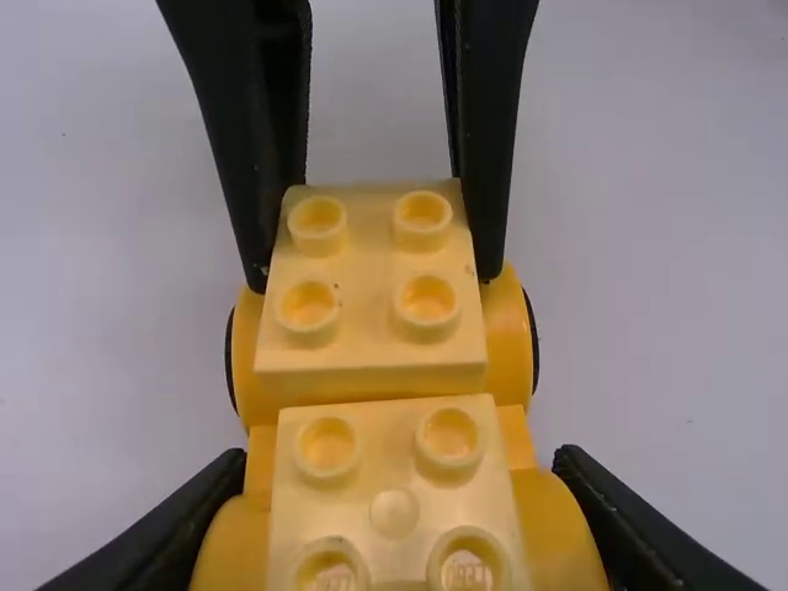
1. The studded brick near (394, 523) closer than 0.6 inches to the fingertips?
no
